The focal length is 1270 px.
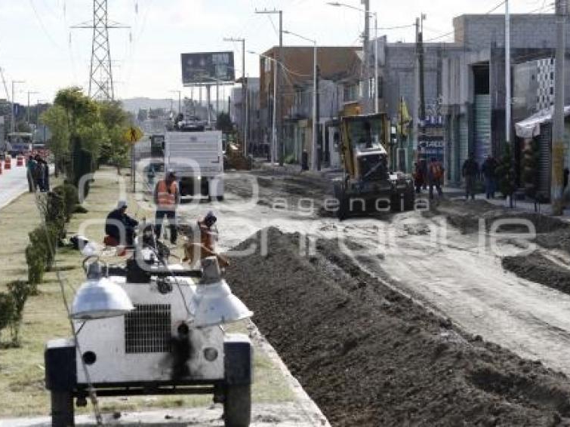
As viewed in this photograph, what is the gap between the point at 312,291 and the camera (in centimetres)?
1945

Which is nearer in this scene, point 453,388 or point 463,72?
point 453,388

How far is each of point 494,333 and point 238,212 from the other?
92.2 feet

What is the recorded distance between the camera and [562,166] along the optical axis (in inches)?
1391

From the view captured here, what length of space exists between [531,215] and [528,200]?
9.89 m

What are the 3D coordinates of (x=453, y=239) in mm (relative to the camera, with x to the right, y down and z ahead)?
(4042, 625, 30449)

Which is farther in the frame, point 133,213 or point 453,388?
point 133,213

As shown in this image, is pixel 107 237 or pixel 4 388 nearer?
pixel 4 388

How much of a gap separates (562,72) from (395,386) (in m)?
23.3

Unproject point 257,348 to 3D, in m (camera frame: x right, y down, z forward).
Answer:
(-0.33, 1.61, 15.05)

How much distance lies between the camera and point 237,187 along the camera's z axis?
204ft

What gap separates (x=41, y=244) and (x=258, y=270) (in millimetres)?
4551

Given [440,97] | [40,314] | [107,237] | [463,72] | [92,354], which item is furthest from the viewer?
[440,97]

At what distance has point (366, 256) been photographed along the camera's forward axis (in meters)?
26.2

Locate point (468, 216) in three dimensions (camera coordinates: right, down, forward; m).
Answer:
(5.18, 0.07, 35.82)

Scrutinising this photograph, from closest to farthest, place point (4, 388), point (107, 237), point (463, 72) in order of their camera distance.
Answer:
point (4, 388), point (107, 237), point (463, 72)

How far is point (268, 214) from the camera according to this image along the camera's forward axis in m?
42.5

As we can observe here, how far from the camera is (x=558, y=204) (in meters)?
35.1

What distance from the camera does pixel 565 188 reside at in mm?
39332

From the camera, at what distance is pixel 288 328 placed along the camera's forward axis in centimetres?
1753

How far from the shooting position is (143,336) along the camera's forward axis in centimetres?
1020

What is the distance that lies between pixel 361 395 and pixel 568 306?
682 centimetres

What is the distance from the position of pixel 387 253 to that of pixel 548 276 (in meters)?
5.72
